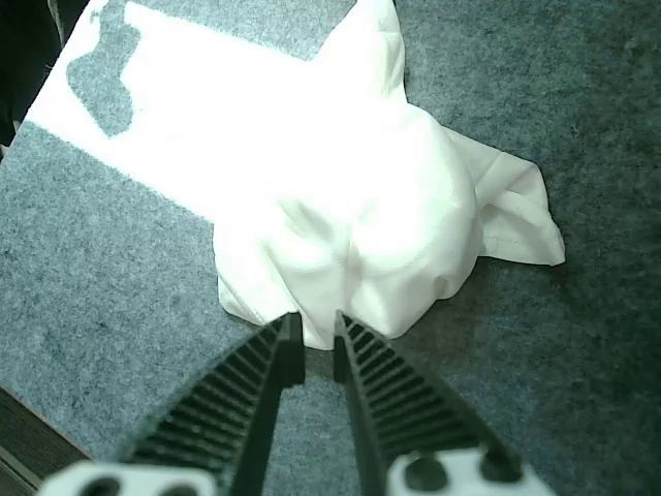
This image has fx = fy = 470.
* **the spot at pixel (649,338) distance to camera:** 24.5 centimetres
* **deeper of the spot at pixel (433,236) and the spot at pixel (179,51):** The spot at pixel (179,51)
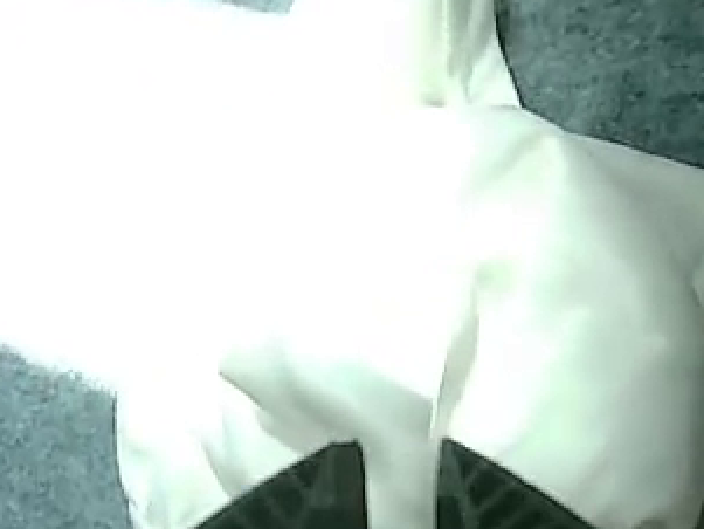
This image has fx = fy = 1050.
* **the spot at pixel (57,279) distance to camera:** 33.3 centimetres
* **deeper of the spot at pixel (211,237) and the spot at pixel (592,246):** The spot at pixel (211,237)
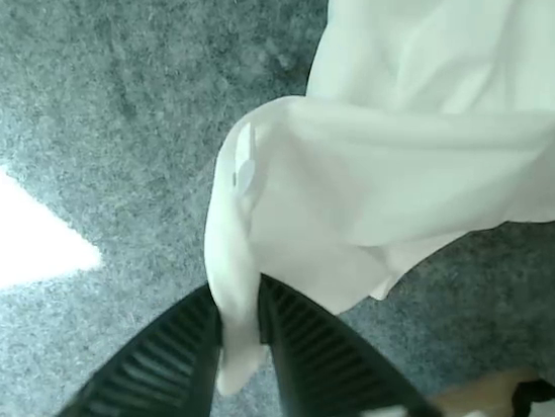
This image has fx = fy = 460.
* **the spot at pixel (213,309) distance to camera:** 12.0 centimetres
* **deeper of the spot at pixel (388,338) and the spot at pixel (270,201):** The spot at pixel (388,338)
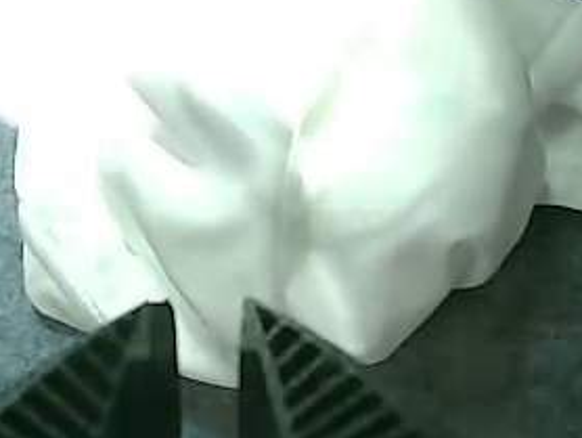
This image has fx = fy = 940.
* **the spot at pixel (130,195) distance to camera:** 26.6 centimetres
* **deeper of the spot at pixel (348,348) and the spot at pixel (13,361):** The spot at pixel (13,361)
